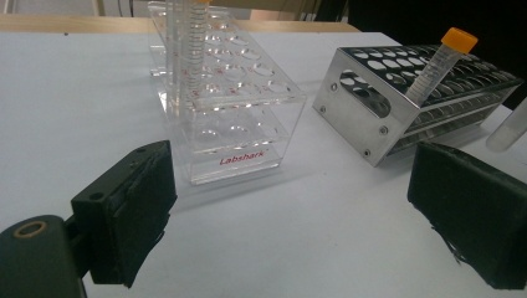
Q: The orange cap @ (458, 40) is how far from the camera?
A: 19.4 centimetres
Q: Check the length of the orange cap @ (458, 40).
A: 2.0 centimetres
